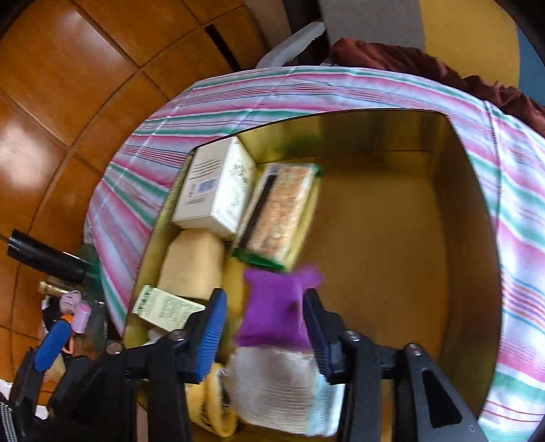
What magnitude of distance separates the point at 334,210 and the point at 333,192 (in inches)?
0.74

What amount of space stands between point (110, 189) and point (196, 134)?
0.30 m

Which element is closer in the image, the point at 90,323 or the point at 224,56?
the point at 90,323

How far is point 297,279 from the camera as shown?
143 mm

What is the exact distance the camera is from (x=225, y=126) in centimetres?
33.1

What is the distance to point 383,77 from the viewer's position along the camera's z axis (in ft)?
0.82

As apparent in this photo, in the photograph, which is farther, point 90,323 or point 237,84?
point 237,84

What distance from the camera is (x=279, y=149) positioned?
0.742ft

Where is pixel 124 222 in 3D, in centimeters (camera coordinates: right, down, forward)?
(-27.3, -0.2, 33.7)

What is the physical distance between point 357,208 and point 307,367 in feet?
0.43

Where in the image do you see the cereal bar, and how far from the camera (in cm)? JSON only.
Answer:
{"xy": [281, 215], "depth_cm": 18.4}

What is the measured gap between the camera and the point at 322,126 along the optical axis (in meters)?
0.19

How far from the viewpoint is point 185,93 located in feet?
1.80

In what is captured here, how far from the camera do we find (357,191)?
0.19 meters

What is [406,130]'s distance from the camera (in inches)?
6.26

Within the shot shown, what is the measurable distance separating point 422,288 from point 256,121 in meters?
0.30

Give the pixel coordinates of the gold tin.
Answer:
[457,187]

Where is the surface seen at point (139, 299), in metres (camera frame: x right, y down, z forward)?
(-0.116, 0.067, 0.155)

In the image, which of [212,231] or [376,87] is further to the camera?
[376,87]
